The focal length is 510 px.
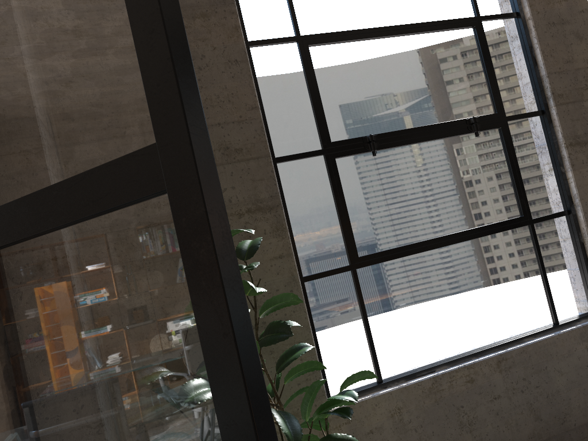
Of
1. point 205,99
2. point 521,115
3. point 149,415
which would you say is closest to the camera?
point 149,415

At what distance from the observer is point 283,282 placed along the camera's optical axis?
2.48 metres

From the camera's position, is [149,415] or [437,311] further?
[437,311]

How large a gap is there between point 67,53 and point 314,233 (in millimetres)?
2090

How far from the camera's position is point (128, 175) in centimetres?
54

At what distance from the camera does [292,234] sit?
2.57 m

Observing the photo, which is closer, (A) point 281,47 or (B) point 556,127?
(A) point 281,47

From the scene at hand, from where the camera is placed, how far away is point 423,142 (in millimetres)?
2858

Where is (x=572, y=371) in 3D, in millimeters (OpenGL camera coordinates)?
(1571, -853, -2870)

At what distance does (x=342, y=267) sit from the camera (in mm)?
2639

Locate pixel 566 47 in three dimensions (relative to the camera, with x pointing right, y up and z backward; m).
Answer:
(1.67, 1.06, -3.11)

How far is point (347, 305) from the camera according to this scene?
263cm

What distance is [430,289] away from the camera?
2771 mm

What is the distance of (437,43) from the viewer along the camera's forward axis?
116 inches

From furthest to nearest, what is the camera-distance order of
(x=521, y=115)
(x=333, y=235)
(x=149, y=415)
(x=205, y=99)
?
1. (x=521, y=115)
2. (x=333, y=235)
3. (x=205, y=99)
4. (x=149, y=415)

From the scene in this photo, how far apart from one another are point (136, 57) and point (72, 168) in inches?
6.2

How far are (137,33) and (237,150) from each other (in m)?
1.98

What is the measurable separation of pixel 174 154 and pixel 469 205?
2.64m

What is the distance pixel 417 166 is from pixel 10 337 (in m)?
2.45

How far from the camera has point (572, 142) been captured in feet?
10.0

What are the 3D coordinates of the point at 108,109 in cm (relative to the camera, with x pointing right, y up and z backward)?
(-20, 12, -56)

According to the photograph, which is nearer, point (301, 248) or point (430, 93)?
point (301, 248)

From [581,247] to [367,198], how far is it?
1.38m
